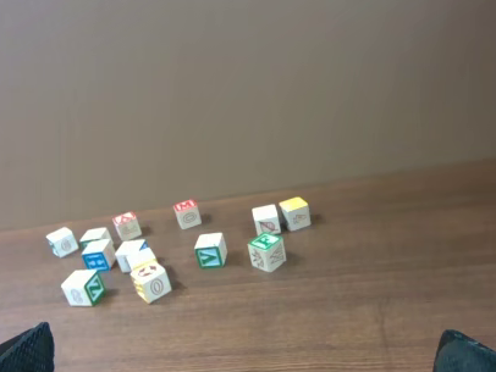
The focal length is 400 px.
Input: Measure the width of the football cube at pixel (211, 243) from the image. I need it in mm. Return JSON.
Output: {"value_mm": 37}
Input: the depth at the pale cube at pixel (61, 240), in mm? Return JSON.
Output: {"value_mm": 565}
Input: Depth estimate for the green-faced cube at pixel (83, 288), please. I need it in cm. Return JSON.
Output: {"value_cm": 43.4}
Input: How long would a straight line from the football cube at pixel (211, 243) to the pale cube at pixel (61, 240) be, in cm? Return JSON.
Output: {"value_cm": 24.6}
